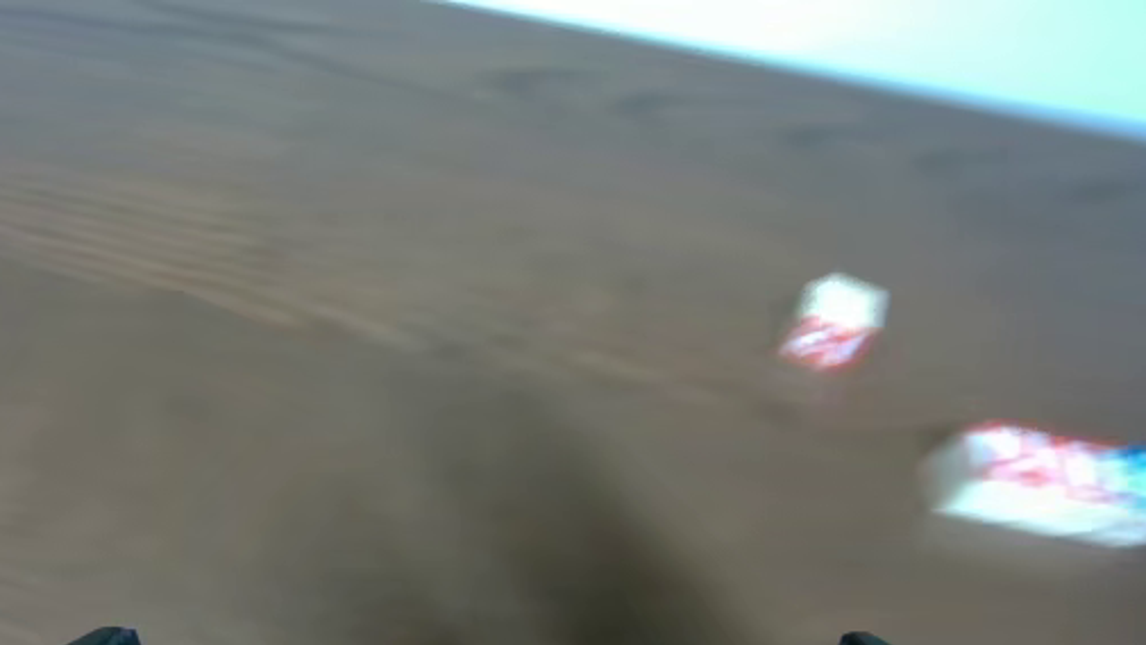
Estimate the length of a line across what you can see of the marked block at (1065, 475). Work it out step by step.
Actual size ~ 4.4 cm
Endpoints: (1055, 535), (1072, 438)
Apparent size = sqrt((1072 - 1055)**2 + (535 - 438)**2) = 98 px
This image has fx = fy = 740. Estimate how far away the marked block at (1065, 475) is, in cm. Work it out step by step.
Distance = focal length * actual size / apparent size = 740 * 4.4 / 98 = 33.2 cm
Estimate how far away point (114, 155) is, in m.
0.411
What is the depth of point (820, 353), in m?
0.370
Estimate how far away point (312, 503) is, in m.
0.299
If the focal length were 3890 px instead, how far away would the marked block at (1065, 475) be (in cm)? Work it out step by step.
Distance = focal length * actual size / apparent size = 3890 * 4.4 / 98 = 174.7 cm
